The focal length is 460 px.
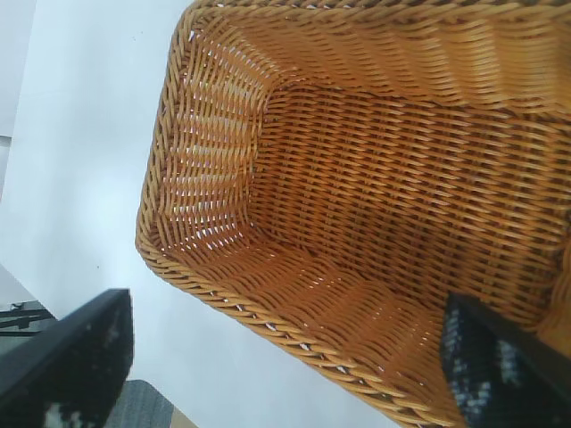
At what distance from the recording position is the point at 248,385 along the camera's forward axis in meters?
0.37

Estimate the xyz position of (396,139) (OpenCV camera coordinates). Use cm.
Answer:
(6.9, -4.1, 29.2)

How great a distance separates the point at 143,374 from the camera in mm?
441

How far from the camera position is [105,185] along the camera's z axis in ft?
1.65

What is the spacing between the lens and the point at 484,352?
3.93 inches

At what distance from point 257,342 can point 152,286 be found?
136 millimetres

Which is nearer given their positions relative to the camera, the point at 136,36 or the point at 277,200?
the point at 277,200

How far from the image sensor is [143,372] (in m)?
0.44

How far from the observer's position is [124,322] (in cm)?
11.4

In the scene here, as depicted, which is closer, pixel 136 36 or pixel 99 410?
pixel 99 410

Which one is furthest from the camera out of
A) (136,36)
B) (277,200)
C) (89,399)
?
(136,36)

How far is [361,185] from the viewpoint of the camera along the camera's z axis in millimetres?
305

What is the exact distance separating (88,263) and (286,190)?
0.934 feet

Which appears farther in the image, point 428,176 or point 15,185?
point 15,185

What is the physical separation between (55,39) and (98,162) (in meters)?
0.20

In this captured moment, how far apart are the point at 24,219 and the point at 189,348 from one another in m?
0.33

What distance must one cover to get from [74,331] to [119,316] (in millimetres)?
17

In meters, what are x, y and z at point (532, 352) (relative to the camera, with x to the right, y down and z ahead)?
(0.047, 0.029, 0.089)

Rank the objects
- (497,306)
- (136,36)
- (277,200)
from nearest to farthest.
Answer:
(497,306) → (277,200) → (136,36)

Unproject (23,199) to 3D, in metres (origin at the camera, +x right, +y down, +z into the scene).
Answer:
(-0.344, -0.006, 0.601)

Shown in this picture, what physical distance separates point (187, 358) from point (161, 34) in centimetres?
31.9

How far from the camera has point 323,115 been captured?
12.85 inches

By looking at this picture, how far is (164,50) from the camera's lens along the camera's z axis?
1.524 ft
